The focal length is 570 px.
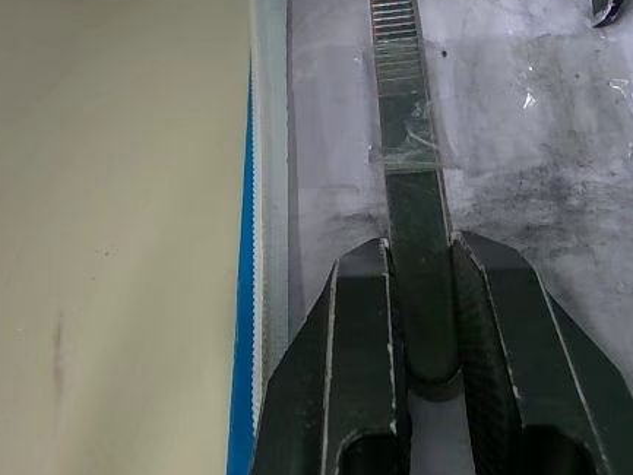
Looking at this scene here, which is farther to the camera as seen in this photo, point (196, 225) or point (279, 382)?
point (196, 225)

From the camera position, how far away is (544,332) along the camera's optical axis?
67mm

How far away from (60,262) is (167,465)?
0.041 meters

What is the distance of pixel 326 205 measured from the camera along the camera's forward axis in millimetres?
105

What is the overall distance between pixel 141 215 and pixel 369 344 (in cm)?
6.0

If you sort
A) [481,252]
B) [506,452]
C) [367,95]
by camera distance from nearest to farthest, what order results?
[506,452] → [481,252] → [367,95]

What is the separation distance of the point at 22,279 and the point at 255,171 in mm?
45

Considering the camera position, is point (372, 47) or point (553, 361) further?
point (372, 47)

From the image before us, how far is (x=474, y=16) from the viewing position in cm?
11.7

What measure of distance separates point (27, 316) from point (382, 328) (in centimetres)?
6.7

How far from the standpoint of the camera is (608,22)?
4.49 inches

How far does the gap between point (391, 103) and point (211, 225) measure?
0.138ft

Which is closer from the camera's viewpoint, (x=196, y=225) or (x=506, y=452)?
(x=506, y=452)

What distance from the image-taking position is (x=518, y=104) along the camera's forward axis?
0.109 m

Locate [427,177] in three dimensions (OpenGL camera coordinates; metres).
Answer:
(0.020, 0.011, -0.102)

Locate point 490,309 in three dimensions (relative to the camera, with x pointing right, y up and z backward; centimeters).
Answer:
(2.2, -0.9, -7.0)

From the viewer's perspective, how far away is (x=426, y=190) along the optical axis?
10.1cm

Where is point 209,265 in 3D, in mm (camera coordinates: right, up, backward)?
(-19, -5, -104)

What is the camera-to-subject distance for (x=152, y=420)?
3.83 inches

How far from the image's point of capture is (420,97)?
0.365 ft

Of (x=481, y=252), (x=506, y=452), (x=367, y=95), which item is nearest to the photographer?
(x=506, y=452)

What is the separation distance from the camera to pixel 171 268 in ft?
0.341

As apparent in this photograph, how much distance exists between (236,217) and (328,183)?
1.9cm
